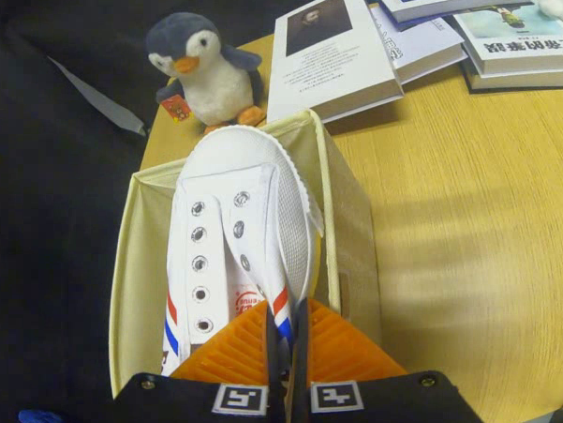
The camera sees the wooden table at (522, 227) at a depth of 10 inches.
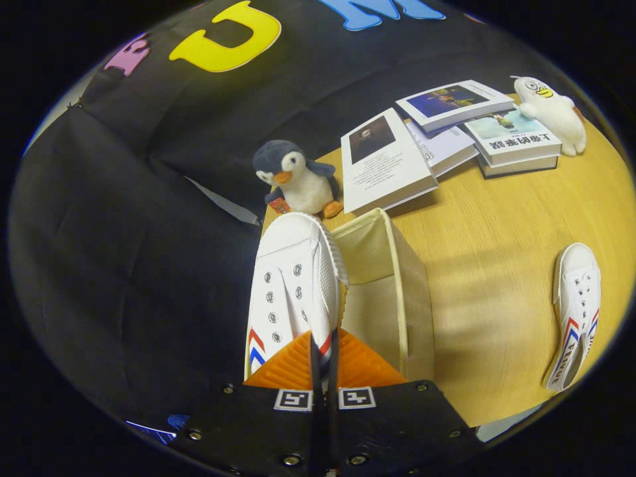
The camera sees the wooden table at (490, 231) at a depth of 10 inches.
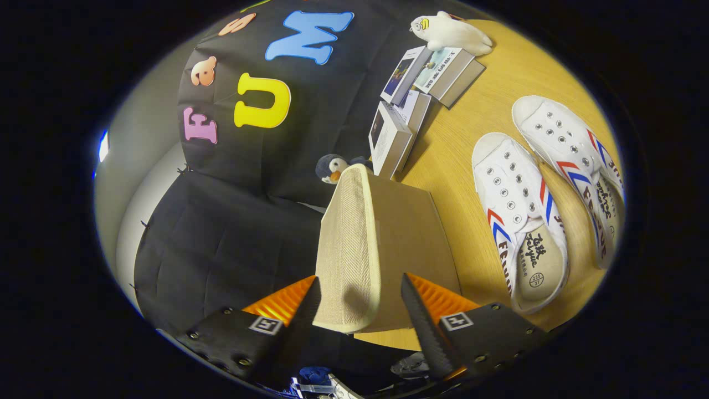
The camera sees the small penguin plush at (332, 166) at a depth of 21 inches.
